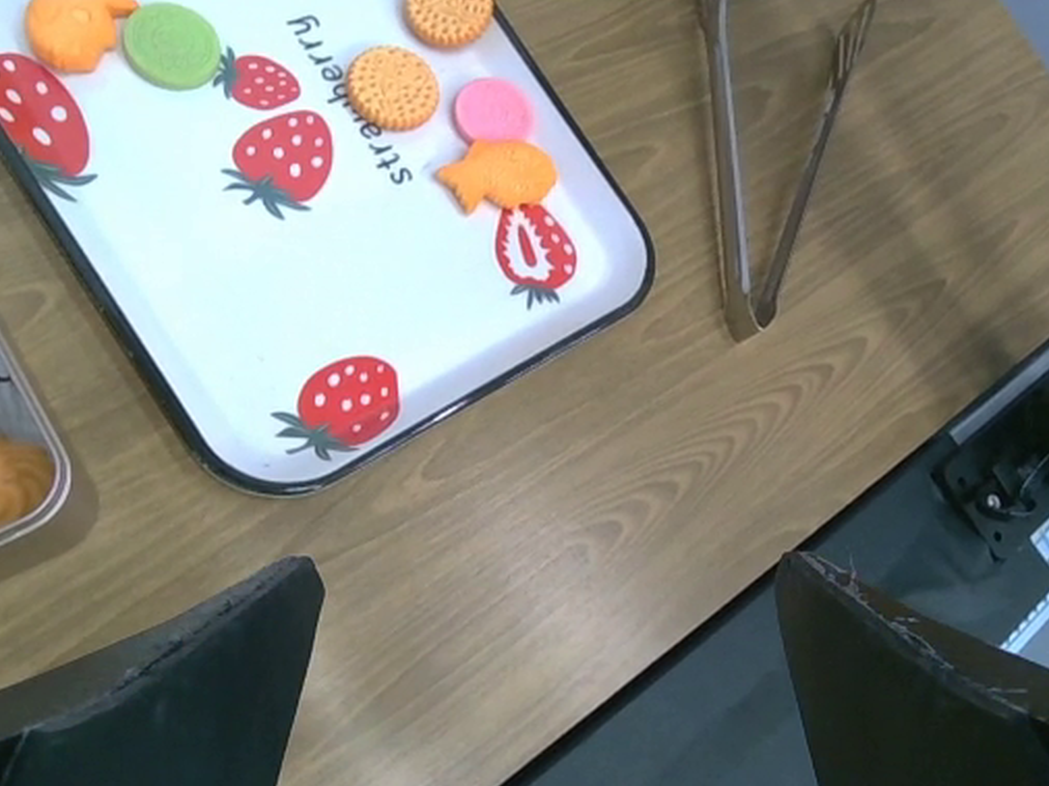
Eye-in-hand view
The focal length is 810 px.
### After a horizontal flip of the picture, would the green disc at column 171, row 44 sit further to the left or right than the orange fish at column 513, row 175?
right

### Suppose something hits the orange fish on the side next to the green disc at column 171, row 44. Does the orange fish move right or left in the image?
right

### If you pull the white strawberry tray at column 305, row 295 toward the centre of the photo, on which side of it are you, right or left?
right

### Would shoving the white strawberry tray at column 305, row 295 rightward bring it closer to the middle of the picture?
yes

